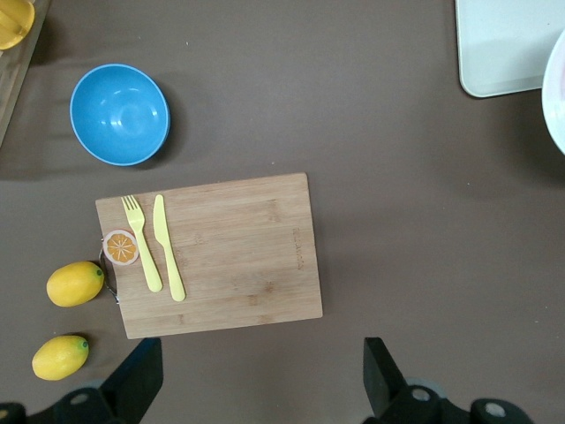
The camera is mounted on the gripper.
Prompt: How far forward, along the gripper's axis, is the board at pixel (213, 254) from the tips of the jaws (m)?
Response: 0.376 m more.

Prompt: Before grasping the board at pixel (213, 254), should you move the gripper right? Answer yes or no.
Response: No.

